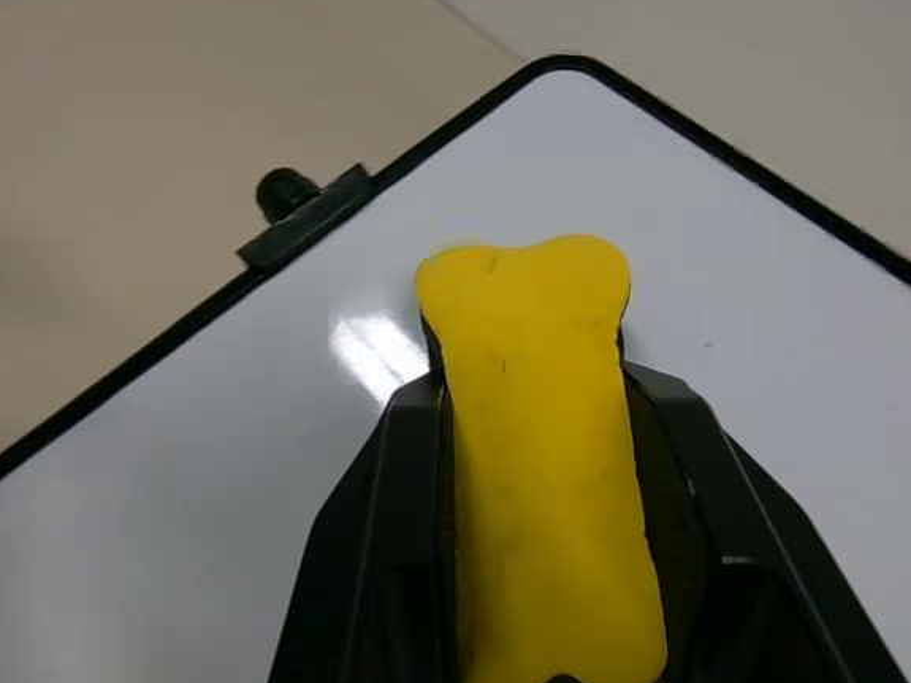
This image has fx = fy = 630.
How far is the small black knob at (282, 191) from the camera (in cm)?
14.0
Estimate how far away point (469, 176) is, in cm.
13.2
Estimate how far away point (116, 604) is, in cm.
10.1
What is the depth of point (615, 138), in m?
0.13
